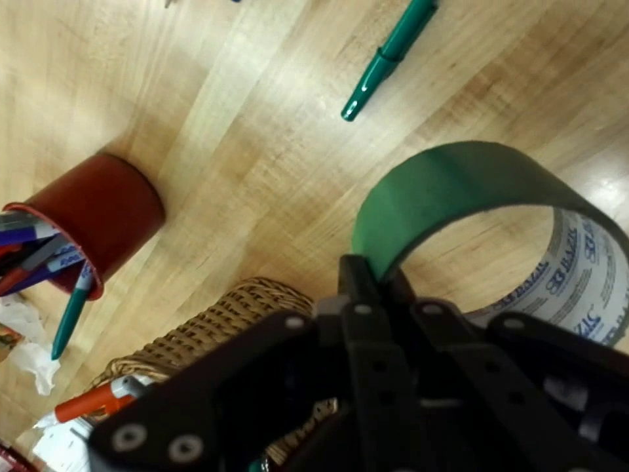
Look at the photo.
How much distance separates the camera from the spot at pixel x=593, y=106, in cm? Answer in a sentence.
The range from the camera to the spot at pixel x=593, y=106 is 20.6 cm.

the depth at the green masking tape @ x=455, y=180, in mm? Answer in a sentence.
In camera coordinates, the green masking tape @ x=455, y=180 has a depth of 147 mm.

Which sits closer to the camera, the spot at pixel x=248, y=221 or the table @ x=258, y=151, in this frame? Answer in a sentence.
Comparing the spot at pixel x=248, y=221 and the table @ x=258, y=151, the smaller distance from the camera belongs to the table @ x=258, y=151.

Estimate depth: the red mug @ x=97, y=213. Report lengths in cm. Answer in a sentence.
From where the picture was taken, the red mug @ x=97, y=213 is about 32.4 cm away.

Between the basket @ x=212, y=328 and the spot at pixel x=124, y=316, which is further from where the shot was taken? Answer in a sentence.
Between the spot at pixel x=124, y=316 and the basket @ x=212, y=328, the one lying at greater depth is the spot at pixel x=124, y=316.

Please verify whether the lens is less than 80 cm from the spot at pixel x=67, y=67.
yes

